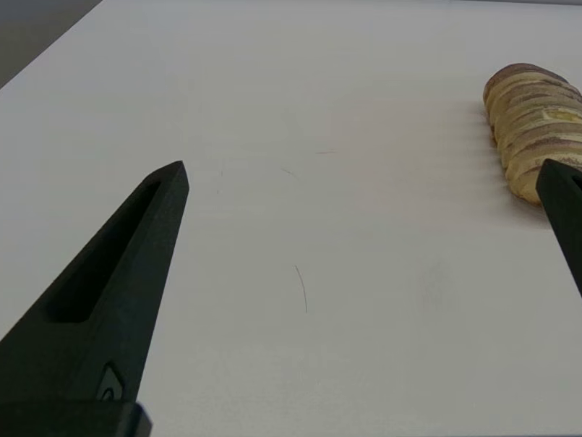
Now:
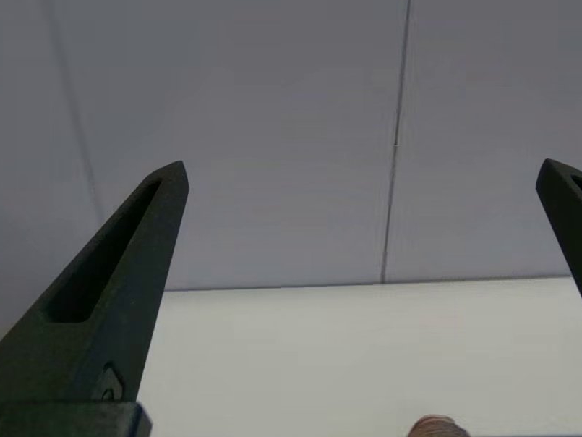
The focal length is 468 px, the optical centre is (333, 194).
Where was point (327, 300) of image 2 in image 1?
[383, 7]
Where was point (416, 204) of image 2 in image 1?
out of view
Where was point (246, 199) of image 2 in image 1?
out of view
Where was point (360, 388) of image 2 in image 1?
[422, 66]
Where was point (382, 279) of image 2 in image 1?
out of view
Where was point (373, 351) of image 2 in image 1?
[439, 43]
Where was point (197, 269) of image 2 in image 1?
out of view
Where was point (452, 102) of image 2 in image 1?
out of view
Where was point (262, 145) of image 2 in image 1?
out of view
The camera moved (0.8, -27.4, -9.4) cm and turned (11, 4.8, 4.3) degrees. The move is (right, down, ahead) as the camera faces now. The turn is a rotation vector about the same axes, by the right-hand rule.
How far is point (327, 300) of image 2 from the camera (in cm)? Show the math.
In image 1: (383, 7)
Lens distortion: small
Without the rotation = (383, 7) rotated by (-11, -4.8, -4.3) degrees = (332, 104)
Shift in y = 104 - 300 = -196 px
Pixels from centre = 104 - 194 = -90 px
Depth = (focal length × move down - pixels from centre × move ahead) / shift = (468 × (-27.4) - (-90) × (-9.4)) / (-196) = (-12823.2 - 846) / (-196) = -13669.2 / (-196) = 69.7 cm
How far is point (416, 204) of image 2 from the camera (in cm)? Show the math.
In image 1: out of view, so can't triangulate
Estimated depth ≈ 66.6 cm
